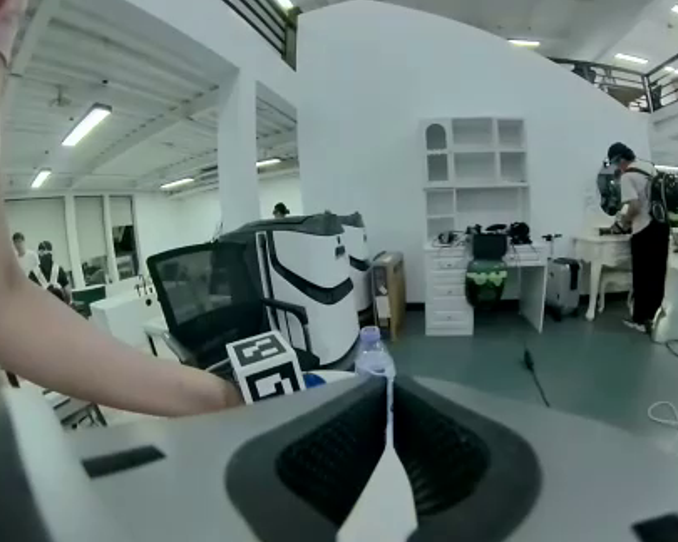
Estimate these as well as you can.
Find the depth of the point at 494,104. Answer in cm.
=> 177.0 centimeters, roughly.
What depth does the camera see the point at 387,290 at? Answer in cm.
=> It's roughly 190.0 centimeters from the lens.
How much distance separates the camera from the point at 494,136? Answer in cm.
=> About 173.8 centimeters.
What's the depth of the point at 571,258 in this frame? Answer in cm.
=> About 184.1 centimeters from the camera.
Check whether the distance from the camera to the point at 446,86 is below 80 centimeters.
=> No.
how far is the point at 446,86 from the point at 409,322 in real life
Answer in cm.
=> About 231.0 centimeters.
